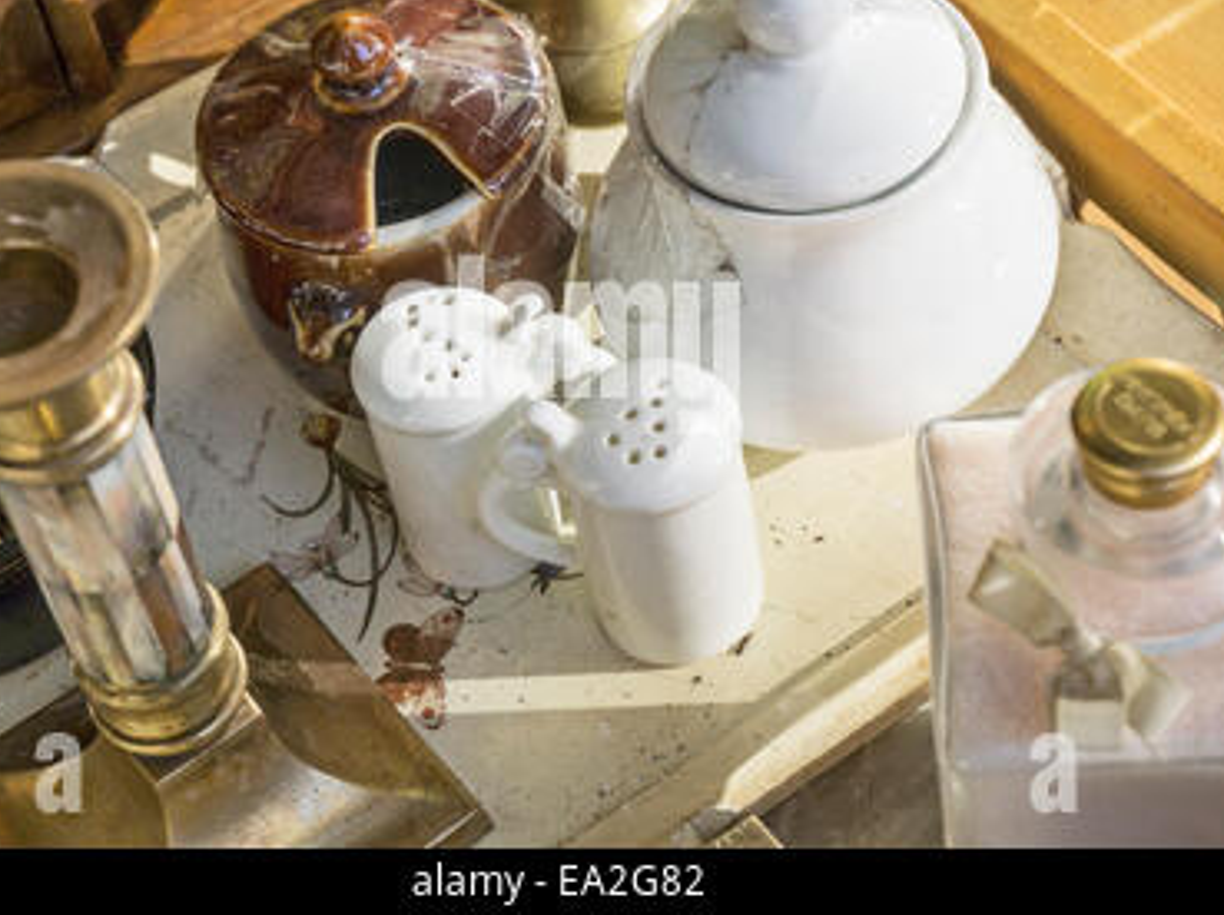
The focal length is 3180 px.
A gripper closing on the brown glazed ceramic pot at (383, 164) needs an opening of about 94 mm.
The brown glazed ceramic pot at (383, 164) lies at a distance from the glass bottle with gold cap at (1149, 502) of about 239 mm.
The width of the white ceramic pepper shaker at (645, 505) is 54 mm.
